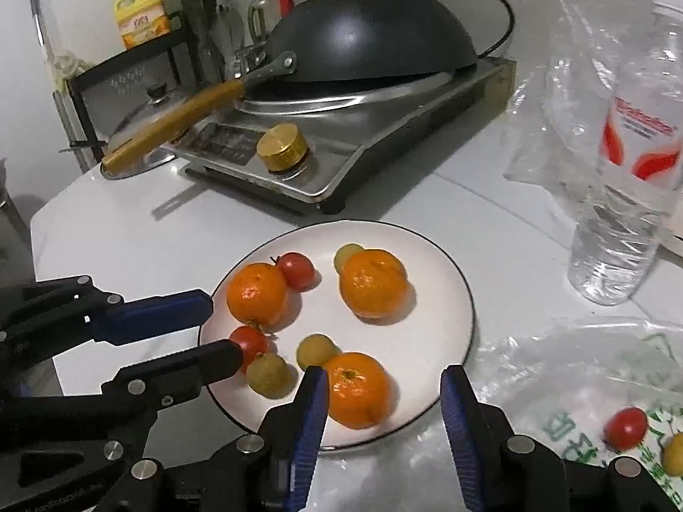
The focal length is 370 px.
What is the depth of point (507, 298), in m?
0.26
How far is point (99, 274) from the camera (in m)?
0.32
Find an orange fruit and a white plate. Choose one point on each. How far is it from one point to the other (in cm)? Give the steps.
Orange fruit: pixel (374, 285), depth ≈ 21.9 cm
White plate: pixel (430, 339), depth ≈ 22.8 cm
Gap in the image plane ≈ 4.9 cm
Depth gap = 22.8 - 21.9 = 0.9 cm
Total distance = √(gap in the image plane² + depth gap²) = √(4.9² + 0.9²) = 5.0 cm
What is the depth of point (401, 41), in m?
0.35
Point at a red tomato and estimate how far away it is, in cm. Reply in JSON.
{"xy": [625, 430], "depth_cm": 15.8}
